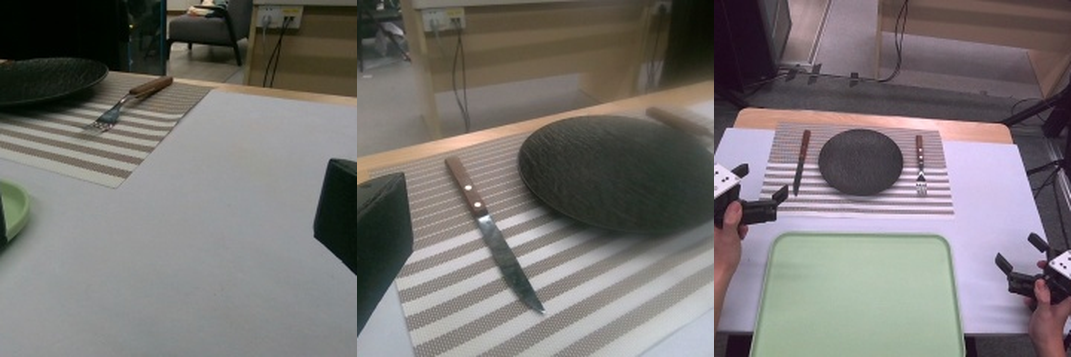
- Which is farther from the spot the photo was taken from, pixel (36,131) or the dark round plate at (26,80)?
- The more distant is the dark round plate at (26,80).
- Which is farther from the spot the photo was taken from, pixel (33,238) or the wooden-handled fork at (151,87)?
- The more distant is the wooden-handled fork at (151,87).
- Which is farther from the spot the photo was taken from, pixel (33,205) or pixel (149,149)?
- The more distant is pixel (149,149).
- Which is farther from the spot the photo was taken from, pixel (73,153) or pixel (197,21)?
- The more distant is pixel (197,21).
- Depth reading at pixel (276,39)?
- It's roughly 56.5 inches from the lens.
- Now find how far the wooden-handled fork at (151,87) is from the dark round plate at (26,80).
- That's roughly 7.4 inches.
